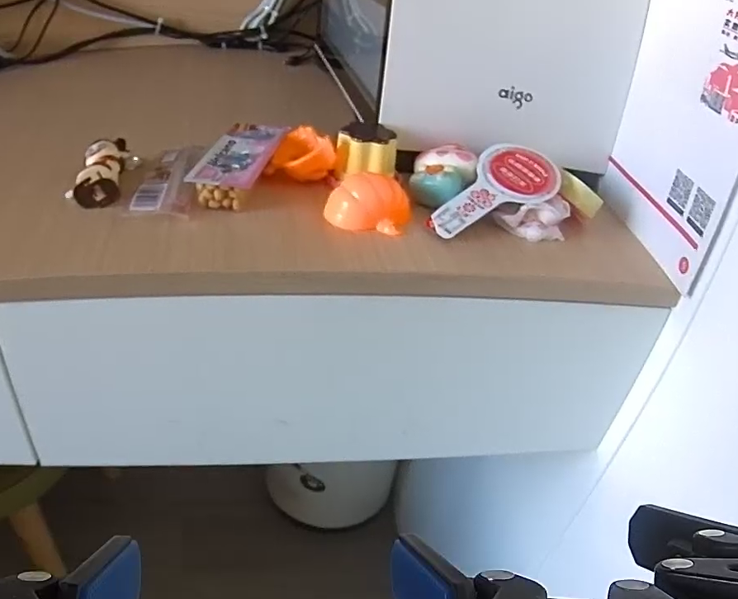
I'd like the distance from the camera to the surface at 319,444. Report lengths in inches. Round it.

18 inches

Please tell me the depth of the surface at 555,106 as seen from the camera. Report lengths in inches. Round it.

19 inches

Tell me which of the surface at 342,571 and the surface at 4,313 sits nearer to the lens.

The surface at 4,313

In terms of distance to the camera, which is greater: the surface at 729,582 or the surface at 541,508?

The surface at 541,508

